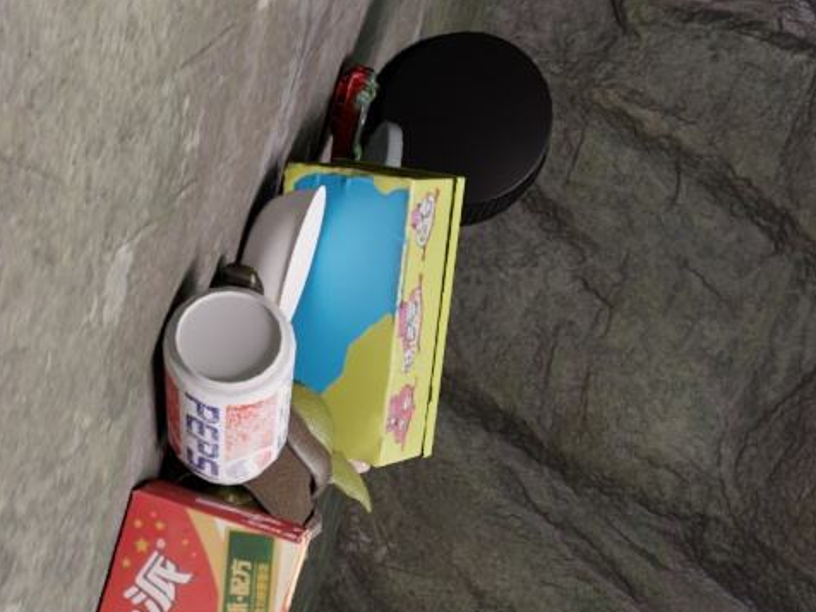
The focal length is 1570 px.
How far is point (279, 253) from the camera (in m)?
1.102
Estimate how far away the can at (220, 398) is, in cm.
97.6
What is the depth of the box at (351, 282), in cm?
120.1
